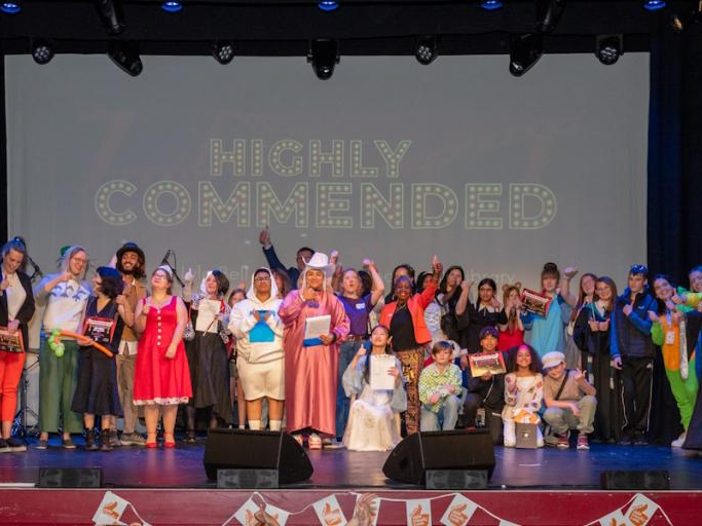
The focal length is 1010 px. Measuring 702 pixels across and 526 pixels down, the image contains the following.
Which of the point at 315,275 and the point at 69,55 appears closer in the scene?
the point at 315,275

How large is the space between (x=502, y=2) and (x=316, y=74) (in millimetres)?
2105

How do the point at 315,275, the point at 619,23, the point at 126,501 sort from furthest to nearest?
the point at 619,23, the point at 315,275, the point at 126,501

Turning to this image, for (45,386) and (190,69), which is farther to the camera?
(190,69)

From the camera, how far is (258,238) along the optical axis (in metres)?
10.1

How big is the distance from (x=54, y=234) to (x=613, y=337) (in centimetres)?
547

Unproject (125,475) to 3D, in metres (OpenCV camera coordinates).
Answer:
(-1.32, 1.25, 5.96)

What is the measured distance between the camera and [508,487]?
5.33 metres

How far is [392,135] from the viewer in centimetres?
1019

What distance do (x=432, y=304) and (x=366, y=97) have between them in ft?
8.09

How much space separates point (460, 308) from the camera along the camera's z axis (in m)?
9.22

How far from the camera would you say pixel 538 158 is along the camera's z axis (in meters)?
10.2

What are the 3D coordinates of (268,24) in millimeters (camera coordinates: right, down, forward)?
(-751, -2182, 9267)

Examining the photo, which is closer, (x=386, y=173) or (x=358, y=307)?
(x=358, y=307)

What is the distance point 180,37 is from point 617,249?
472 cm

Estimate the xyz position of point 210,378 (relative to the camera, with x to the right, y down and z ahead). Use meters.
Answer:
(-1.19, 0.98, 8.58)

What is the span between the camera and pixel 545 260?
10106mm

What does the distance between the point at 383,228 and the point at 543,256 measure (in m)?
1.61

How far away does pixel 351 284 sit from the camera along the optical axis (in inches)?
336

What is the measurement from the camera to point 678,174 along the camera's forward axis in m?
9.28

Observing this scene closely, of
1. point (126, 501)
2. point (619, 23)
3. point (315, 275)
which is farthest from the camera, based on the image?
point (619, 23)

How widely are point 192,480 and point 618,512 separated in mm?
2335

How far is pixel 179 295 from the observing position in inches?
398
